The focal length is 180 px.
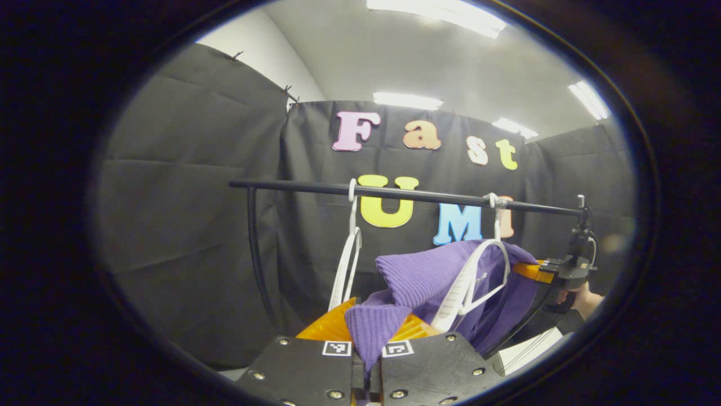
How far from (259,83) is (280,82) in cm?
38.7

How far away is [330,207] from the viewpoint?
977 millimetres

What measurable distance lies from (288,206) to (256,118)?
2.007 ft

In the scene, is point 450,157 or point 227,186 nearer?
point 227,186

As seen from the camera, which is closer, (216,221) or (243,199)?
(216,221)

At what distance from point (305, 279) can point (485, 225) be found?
3.940 feet

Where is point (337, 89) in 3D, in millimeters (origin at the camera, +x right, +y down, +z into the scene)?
(-350, -1952, 2142)

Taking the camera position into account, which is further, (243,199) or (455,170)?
(455,170)

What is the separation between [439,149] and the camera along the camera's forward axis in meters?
1.010

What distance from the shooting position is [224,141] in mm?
603

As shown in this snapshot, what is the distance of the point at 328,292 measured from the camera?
94.0 cm

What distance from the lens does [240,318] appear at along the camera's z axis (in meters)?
0.607

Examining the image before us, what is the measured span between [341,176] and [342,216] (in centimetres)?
26.6

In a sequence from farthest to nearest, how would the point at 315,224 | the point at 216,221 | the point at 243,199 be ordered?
the point at 315,224
the point at 243,199
the point at 216,221

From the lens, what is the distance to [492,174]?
99.4 centimetres

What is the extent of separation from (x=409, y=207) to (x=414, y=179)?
0.199m

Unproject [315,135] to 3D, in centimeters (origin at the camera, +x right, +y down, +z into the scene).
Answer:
(-27.6, -48.8, 100.5)

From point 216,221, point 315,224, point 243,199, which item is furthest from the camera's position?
point 315,224

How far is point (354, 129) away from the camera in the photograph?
1.032 m

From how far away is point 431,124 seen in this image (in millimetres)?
999

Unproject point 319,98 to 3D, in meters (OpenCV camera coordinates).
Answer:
(-0.559, -1.629, 1.979)

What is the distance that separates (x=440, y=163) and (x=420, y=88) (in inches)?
74.46

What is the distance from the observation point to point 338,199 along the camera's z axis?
984mm
